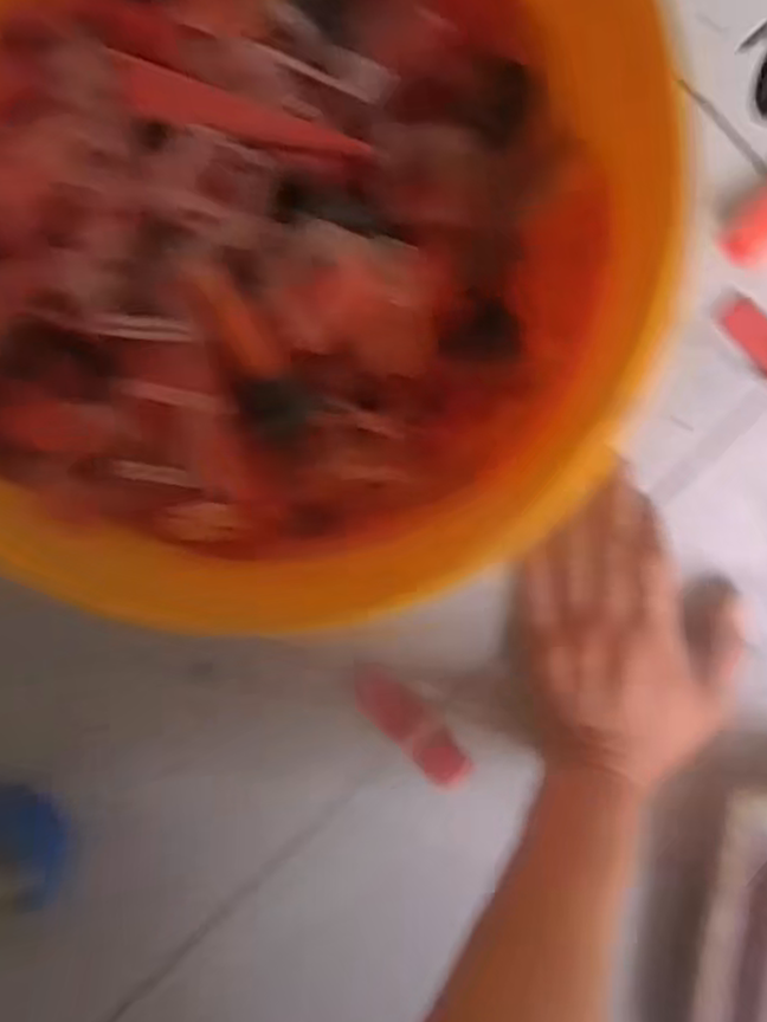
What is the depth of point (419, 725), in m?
0.465
